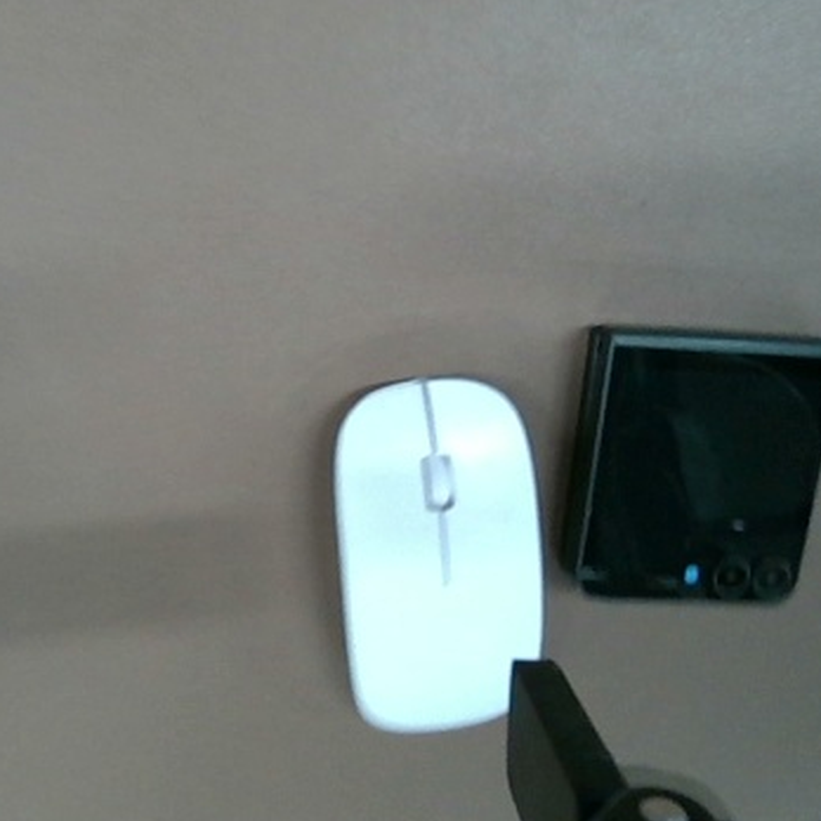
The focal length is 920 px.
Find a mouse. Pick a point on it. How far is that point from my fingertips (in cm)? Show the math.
Where the fingertips would meet: pixel (240, 709), depth ~ 16.4 cm
Mouse: pixel (435, 477), depth ~ 26.5 cm
Forward = object depth - fingertip depth = 26.5 - 16.4 = 10.1 cm
Right of the fingertips ~ 5.0 cm
Down from the fingertips ~ -2.9 cm
Total distance = sqrt(forward**2 + right**2 + down**2) = sqrt(10.1**2 + 5.0**2 + (-2.9)**2) = 11.6 cm
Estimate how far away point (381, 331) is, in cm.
27.0
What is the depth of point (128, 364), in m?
0.27
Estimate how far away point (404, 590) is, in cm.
27.1
